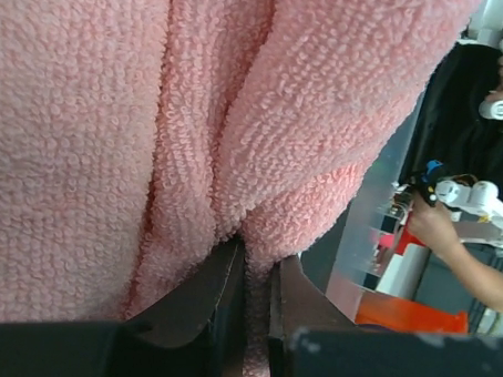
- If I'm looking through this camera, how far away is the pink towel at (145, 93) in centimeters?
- ~10.1cm
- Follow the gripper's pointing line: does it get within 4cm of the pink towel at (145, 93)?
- no
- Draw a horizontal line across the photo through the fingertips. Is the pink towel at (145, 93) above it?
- yes
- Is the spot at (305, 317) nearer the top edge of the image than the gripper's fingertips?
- no
